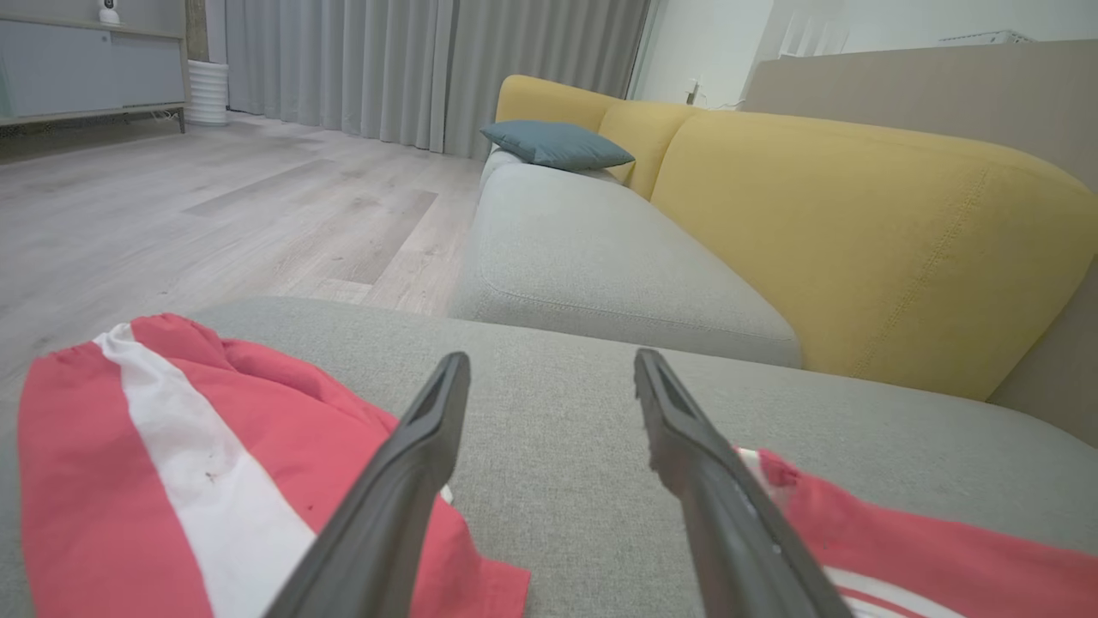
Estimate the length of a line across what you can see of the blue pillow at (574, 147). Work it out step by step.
Physical span ~ 65.6 cm
Edge pixels: (480, 129), (634, 160)
Apparent span = sqrt((634 - 480)**2 + (160 - 129)**2) = 157 px
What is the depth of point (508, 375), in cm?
33.6
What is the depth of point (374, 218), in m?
1.690
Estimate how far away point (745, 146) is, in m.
1.018
